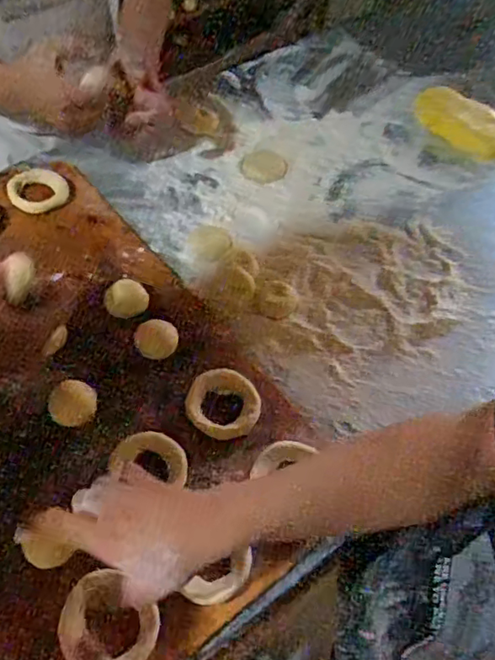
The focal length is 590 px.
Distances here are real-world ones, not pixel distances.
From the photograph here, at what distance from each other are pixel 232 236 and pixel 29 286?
0.280 meters

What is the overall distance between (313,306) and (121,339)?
229mm

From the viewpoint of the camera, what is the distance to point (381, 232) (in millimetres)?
765

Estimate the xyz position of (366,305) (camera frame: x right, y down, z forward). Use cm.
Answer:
(14.2, -2.9, 70.6)

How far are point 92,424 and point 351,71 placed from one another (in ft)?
2.378

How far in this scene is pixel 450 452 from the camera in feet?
1.582

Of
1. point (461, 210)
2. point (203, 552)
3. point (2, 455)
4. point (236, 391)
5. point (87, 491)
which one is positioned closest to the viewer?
point (203, 552)

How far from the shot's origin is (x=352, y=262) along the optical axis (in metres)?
0.737

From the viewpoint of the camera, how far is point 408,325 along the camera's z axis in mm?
694

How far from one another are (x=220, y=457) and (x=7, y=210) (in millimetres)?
412

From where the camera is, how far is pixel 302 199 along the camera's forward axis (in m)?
0.792

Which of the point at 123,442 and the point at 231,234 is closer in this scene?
the point at 123,442

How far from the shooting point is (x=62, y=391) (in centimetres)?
59.0

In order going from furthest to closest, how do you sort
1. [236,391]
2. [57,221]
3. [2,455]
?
1. [57,221]
2. [236,391]
3. [2,455]

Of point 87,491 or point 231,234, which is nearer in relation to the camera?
point 87,491

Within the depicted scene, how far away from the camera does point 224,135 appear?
847 mm

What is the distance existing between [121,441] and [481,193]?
590mm

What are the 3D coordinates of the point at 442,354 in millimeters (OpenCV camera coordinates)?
(219, 28, 670)

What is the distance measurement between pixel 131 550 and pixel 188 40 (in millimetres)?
866

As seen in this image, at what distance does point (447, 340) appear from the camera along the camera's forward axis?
0.681m

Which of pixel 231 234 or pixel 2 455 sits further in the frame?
pixel 231 234

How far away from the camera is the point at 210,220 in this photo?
75.6cm

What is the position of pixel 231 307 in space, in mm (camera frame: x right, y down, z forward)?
(-18, -26, 682)
